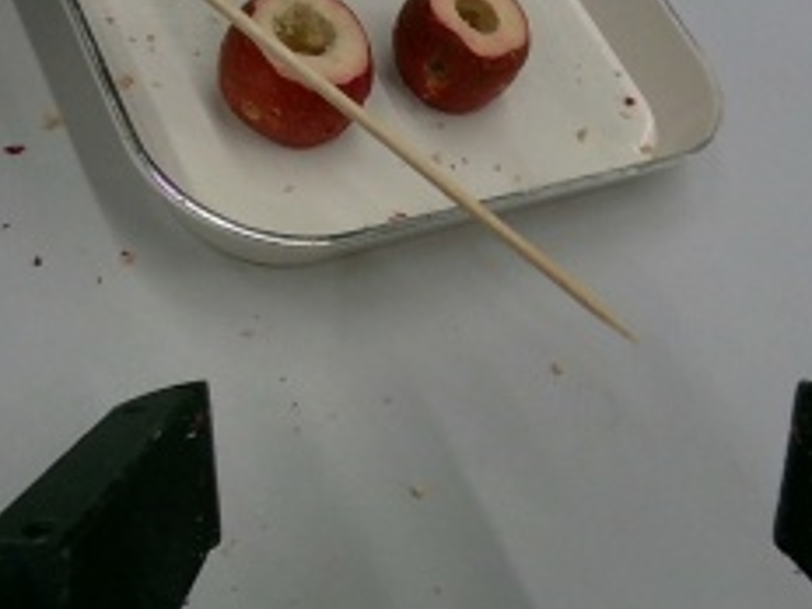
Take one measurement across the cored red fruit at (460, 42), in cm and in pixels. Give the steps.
Actual span ≈ 2.9 cm
Edge pixels: (403, 4), (514, 78)
Span in the image = sqrt((514 - 403)^2 + (78 - 4)^2) = 133 px
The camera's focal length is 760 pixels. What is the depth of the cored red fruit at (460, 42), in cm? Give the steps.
Depth = focal length * actual span / span in the image = 760 * 2.9 / 133 = 16.6 cm
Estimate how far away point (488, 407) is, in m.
0.16
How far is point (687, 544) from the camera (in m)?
0.16
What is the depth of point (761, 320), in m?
0.20
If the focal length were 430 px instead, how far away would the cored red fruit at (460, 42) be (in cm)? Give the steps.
Depth = focal length * actual span / span in the image = 430 * 2.9 / 133 = 9.4 cm
